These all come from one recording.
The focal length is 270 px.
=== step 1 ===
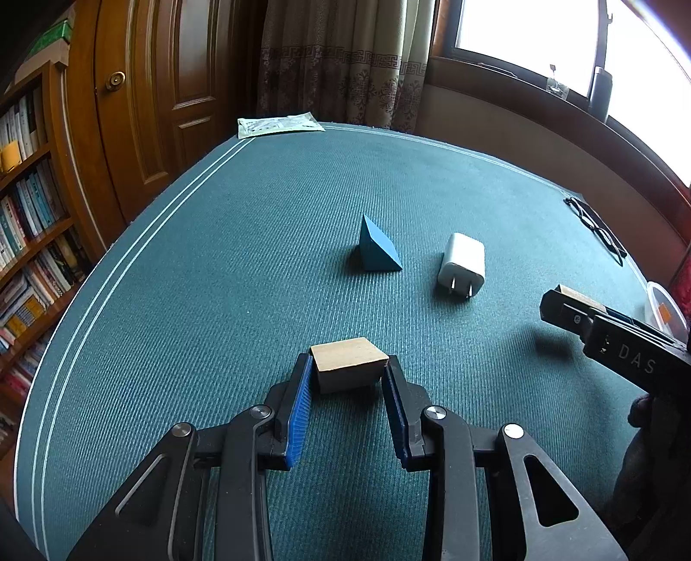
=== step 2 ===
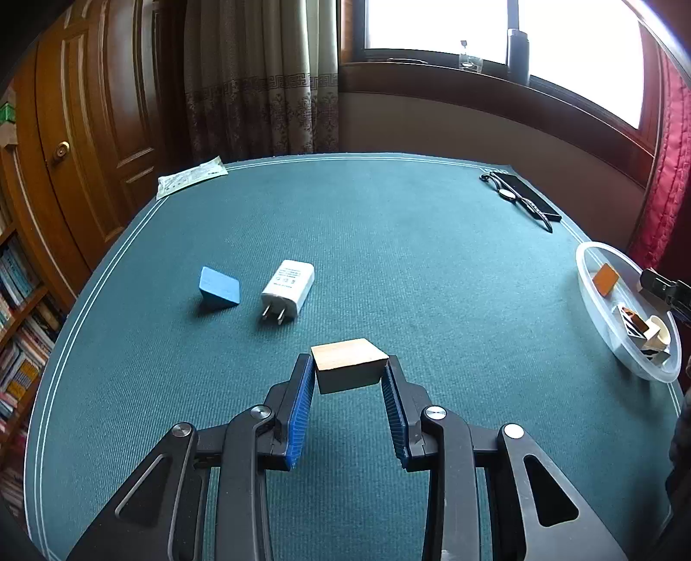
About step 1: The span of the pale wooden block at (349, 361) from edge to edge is 0.033 m.
